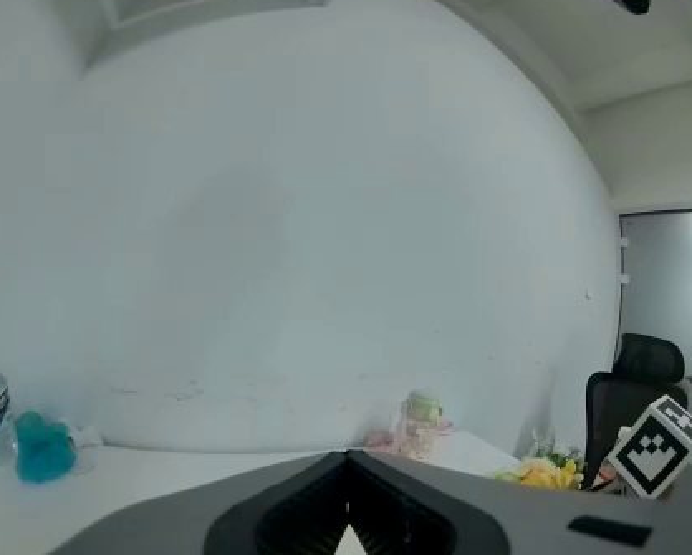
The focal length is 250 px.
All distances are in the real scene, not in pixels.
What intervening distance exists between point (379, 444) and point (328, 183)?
650 millimetres

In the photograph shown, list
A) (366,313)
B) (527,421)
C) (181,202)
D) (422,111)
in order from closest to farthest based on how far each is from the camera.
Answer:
(181,202) → (366,313) → (422,111) → (527,421)

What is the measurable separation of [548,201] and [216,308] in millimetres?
1364

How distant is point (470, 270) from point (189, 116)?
81.4cm

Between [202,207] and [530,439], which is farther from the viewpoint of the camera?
[530,439]

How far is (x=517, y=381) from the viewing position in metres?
0.82

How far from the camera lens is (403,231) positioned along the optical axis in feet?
2.05

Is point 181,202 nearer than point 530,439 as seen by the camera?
Yes

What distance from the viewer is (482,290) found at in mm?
737

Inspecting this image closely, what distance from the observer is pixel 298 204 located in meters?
0.53

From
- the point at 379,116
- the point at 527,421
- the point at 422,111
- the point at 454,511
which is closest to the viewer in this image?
the point at 454,511

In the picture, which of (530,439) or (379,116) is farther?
(530,439)

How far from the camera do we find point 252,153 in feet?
1.62

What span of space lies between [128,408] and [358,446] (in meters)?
0.54

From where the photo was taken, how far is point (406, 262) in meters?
0.62

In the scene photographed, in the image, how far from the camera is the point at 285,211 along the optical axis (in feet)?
1.68

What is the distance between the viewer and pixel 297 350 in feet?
1.65

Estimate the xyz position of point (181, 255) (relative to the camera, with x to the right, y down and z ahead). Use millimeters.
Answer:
(-310, -50, 428)

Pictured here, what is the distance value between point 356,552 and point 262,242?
555mm

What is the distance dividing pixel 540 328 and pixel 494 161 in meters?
0.70

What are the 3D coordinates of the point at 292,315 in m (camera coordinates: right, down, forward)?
(-0.111, 0.077, 0.504)

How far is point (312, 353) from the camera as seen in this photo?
1.688 ft

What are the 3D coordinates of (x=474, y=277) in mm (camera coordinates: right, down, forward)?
(391, -9, 723)
